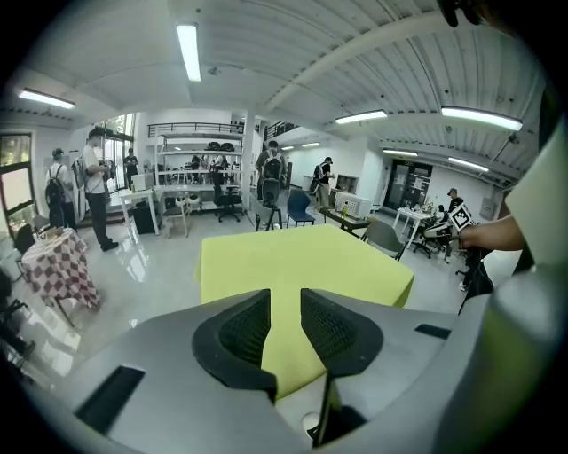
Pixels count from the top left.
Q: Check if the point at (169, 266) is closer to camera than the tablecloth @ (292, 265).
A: nope
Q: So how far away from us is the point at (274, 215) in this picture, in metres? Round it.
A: Roughly 2.0 metres.
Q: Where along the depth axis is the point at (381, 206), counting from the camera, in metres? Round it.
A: It's roughly 6.5 metres from the lens.
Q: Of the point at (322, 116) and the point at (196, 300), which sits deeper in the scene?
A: The point at (322, 116), it's more distant.
